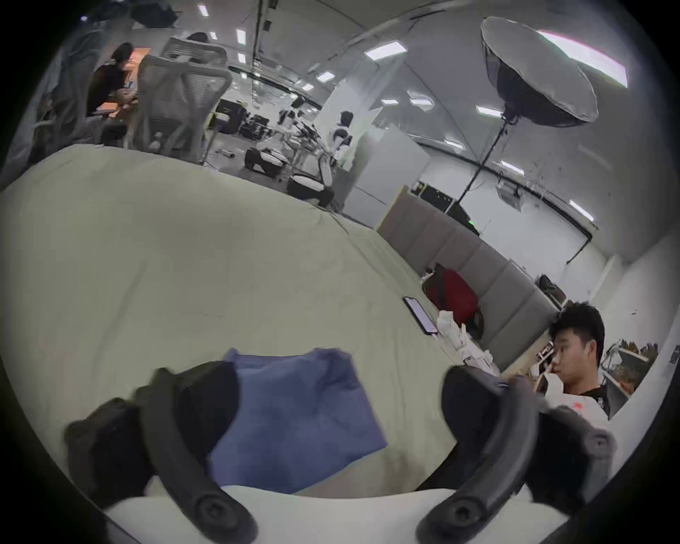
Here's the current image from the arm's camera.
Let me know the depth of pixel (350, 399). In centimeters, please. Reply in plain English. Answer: The range from the camera to pixel (350, 399) is 25 centimeters.
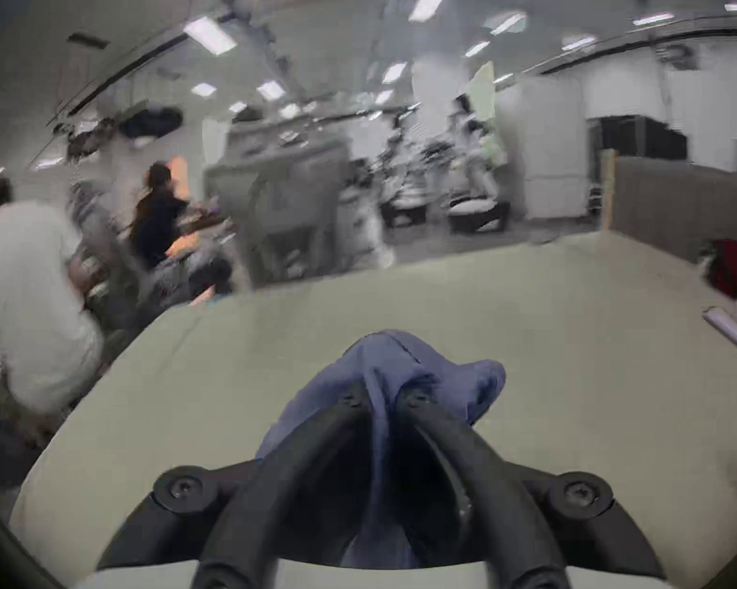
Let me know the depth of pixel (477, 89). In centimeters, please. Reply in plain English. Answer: The range from the camera to pixel (477, 89) is 274 centimeters.
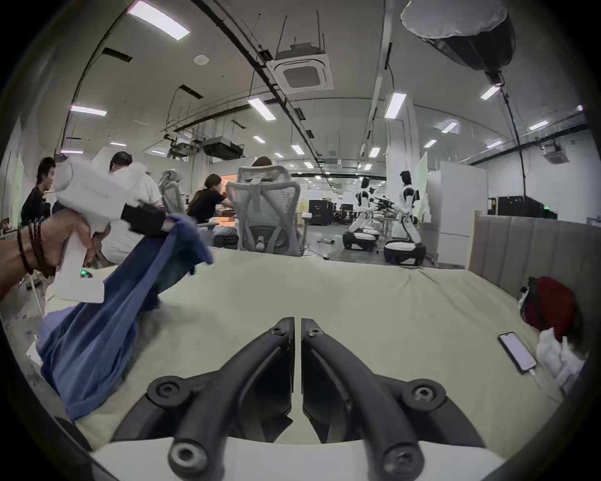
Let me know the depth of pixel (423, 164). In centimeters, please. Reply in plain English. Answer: The range from the camera to pixel (423, 164) is 284 centimeters.
